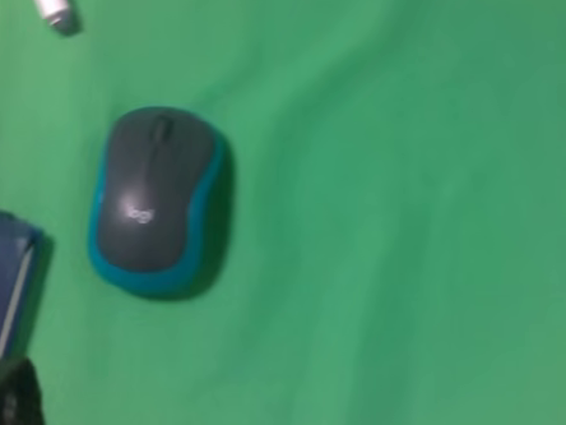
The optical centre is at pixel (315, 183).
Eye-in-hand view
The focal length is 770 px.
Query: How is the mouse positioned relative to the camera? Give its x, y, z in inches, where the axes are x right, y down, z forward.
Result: (-3.0, -0.4, 15.1)
